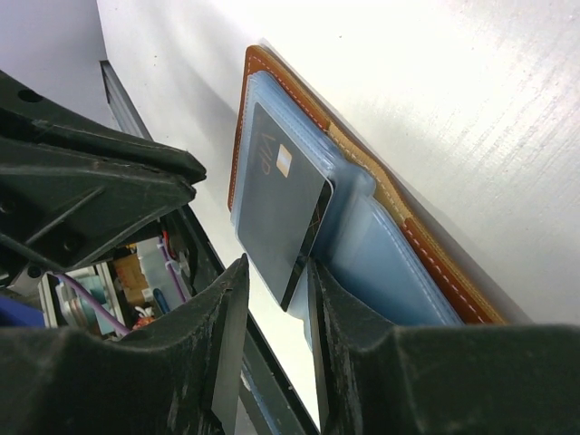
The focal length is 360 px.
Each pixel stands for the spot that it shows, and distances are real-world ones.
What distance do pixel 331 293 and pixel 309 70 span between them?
7.9 centimetres

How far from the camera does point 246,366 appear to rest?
31.9 cm

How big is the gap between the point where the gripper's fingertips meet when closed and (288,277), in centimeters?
1.1

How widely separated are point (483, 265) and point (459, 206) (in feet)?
0.053

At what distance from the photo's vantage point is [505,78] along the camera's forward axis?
0.074 m

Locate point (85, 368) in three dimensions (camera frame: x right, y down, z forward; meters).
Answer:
(-0.022, 0.016, 0.037)

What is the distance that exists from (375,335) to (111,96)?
616 millimetres

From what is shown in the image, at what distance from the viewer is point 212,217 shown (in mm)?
278

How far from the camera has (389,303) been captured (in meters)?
0.108

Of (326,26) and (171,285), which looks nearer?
(326,26)

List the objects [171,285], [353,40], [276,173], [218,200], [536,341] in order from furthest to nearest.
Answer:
[171,285] → [218,200] → [276,173] → [353,40] → [536,341]

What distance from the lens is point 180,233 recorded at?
36.6 centimetres

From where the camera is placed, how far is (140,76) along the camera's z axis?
1.175 feet

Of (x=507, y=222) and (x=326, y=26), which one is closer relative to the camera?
(x=507, y=222)

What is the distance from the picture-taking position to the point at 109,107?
1.987 feet

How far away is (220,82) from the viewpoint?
196mm

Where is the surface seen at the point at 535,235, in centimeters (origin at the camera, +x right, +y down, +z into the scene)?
(5.3, 0.3, 7.7)

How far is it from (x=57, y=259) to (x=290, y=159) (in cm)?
12.3

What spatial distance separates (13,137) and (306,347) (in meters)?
0.173

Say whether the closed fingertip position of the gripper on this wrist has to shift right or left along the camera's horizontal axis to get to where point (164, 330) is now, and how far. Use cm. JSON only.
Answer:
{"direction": "left", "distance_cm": 2.2}

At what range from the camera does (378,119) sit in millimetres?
106

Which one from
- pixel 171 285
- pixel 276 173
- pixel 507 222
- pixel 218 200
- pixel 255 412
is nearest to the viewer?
pixel 507 222

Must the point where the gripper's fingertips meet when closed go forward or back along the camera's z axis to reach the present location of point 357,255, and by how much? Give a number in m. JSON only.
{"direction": "back", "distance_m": 0.032}

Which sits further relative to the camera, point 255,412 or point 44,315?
point 44,315

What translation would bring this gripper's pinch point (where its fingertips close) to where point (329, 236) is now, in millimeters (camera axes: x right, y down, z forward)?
(19, -13, -21)

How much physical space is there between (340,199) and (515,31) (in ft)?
0.204

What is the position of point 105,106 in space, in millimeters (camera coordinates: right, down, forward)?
(-320, -194, 604)
